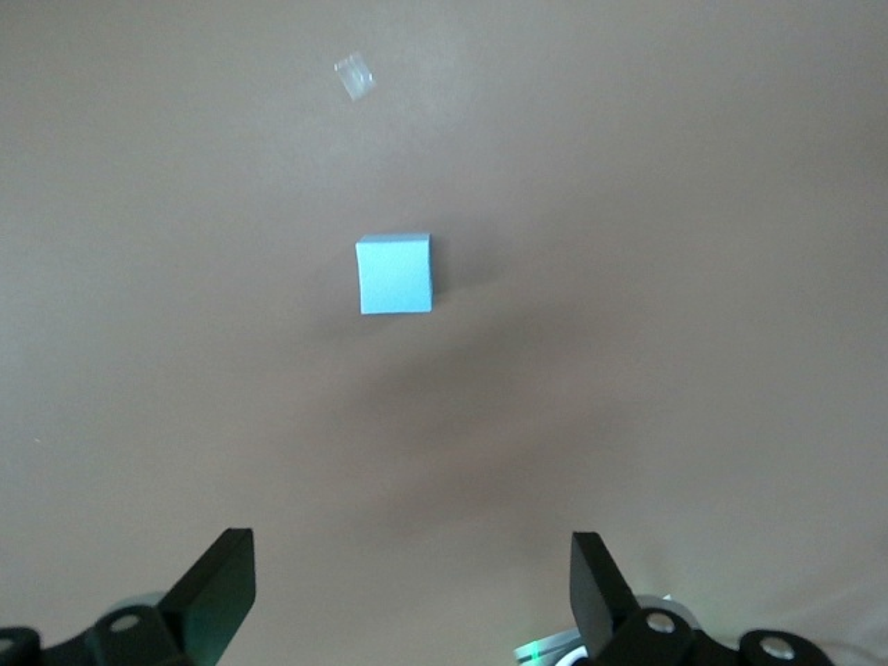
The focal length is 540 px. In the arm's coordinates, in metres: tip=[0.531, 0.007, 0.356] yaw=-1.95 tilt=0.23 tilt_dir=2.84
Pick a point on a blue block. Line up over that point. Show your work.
Blue block: at (393, 260)
Going straight down, the gripper lands at: (428, 299)
Error right in the image ≈ -0.026 m
Error up in the image ≈ 0.034 m
Image right, in the arm's axes = (cos(yaw), sin(yaw)) = (cos(-1.95), sin(-1.95)) = (-0.370, -0.929)
Image up, in the arm's axes = (-sin(yaw), cos(yaw)) = (0.929, -0.370)
Move = error right × image right + error up × image up = -0.026 × (-0.370, -0.929) + 0.034 × (0.929, -0.370) = (0.041, 0.012) m
Target = tip + move = (0.531, 0.007) + (0.041, 0.012) = (0.572, 0.019) m
Length of the move = √(0.041² + 0.012²) = 0.043 m
Lined up to begin with (within 0.02 m)? 0.043 ≥ 0.02, so no
